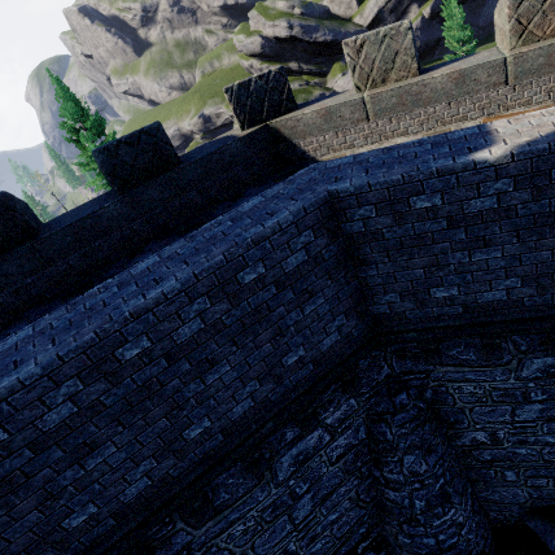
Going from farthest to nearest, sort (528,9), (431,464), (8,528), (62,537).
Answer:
(431,464), (528,9), (62,537), (8,528)

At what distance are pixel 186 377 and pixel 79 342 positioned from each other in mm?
1277

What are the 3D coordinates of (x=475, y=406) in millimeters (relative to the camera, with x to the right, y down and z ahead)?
(3847, 2481, 7835)

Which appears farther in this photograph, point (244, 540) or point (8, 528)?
point (244, 540)

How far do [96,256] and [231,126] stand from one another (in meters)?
60.1

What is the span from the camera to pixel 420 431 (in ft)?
26.3

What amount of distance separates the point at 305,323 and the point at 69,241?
4.87 meters

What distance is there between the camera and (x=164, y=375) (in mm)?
5061

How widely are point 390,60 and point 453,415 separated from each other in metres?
7.19

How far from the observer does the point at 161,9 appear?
246 feet

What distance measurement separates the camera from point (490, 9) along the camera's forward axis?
55.6 m

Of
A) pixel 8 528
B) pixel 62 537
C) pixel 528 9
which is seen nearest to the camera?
pixel 8 528

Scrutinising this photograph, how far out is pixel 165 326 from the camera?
4840 millimetres

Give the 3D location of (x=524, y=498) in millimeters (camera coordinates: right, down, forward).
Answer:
(5782, 5133, 9453)

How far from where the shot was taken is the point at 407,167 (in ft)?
15.7

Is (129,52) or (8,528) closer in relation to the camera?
(8,528)

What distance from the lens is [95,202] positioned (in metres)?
8.43

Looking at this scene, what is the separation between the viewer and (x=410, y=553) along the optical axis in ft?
29.6

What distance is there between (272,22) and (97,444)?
2345 inches

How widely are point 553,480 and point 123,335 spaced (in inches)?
373

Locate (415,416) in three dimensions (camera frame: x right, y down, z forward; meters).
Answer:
(2.70, 2.67, 7.96)

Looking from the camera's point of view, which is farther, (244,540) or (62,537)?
(244,540)

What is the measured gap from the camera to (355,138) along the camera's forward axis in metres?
8.63
